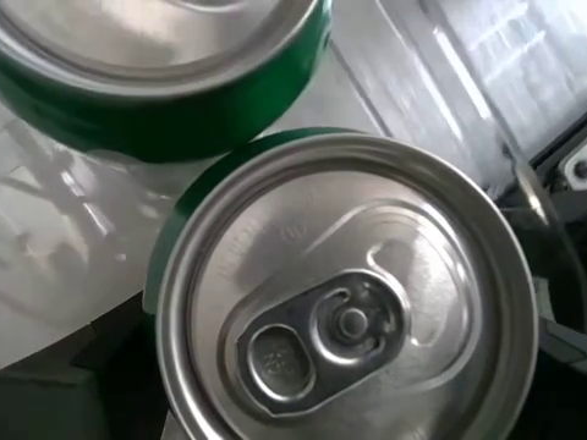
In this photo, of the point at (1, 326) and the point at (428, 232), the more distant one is the point at (1, 326).
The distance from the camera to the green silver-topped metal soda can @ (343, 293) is 2.6 inches.
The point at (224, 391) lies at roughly 2.5 inches from the camera.
